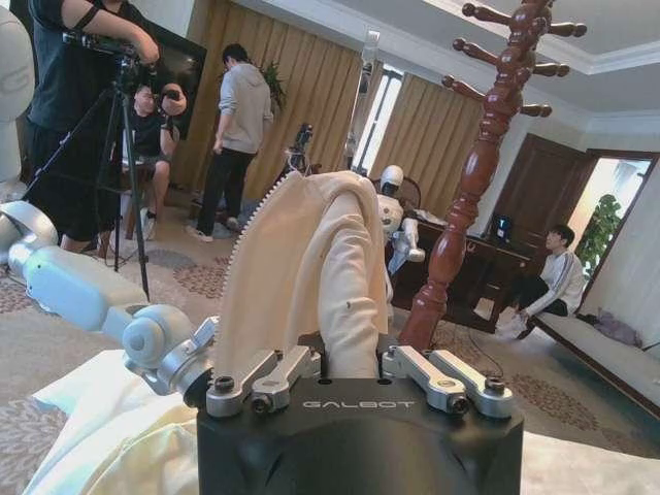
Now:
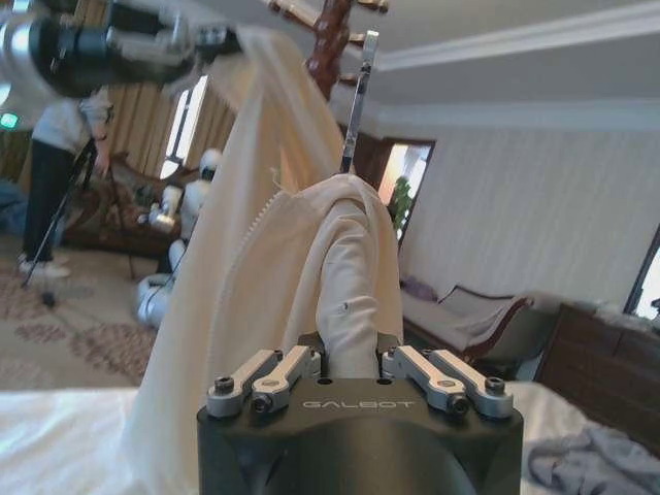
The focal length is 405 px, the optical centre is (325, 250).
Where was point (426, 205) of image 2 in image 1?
[638, 229]
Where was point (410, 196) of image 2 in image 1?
[618, 217]
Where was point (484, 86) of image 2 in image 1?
out of view
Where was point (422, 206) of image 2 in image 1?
[632, 230]
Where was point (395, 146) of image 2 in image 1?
[601, 160]
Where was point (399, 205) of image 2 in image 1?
[601, 227]
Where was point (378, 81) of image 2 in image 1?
[585, 88]
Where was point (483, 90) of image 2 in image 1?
out of view
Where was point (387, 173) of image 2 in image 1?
[588, 189]
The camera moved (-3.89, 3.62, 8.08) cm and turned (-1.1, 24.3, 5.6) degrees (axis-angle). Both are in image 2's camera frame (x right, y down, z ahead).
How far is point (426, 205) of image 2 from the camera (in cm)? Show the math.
Match in image 1: (638, 229)
Lens distortion: small
Without the rotation = (638, 229) rotated by (1.1, -24.3, -5.6) degrees = (419, 208)
Disparity in x = 419 − 426 = -7 px, too small to triangulate
Depth by eye ≈ 460.9 cm
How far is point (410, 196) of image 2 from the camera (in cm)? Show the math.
Match in image 1: (618, 217)
Lens distortion: small
Without the rotation = (618, 217) rotated by (1.1, -24.3, -5.6) degrees = (405, 199)
Disparity in x = 405 − 410 = -5 px, too small to triangulate
Depth by eye ≈ 489.7 cm
